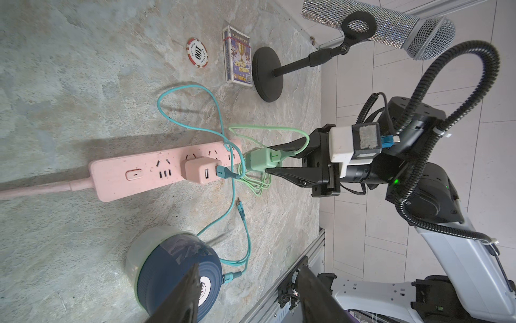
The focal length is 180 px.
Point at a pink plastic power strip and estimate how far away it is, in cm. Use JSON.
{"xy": [122, 176], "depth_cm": 20.4}
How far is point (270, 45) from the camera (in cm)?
44.5
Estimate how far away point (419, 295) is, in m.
0.38
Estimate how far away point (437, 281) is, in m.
0.37
